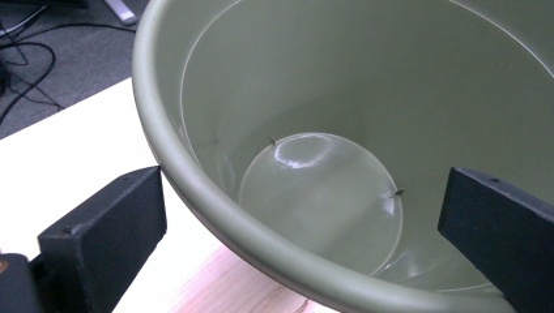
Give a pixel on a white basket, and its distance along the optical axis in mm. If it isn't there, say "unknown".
unknown
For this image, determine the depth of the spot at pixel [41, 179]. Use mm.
298 millimeters
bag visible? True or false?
false
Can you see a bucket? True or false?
true
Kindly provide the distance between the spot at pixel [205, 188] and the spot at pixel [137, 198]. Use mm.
17 millimeters
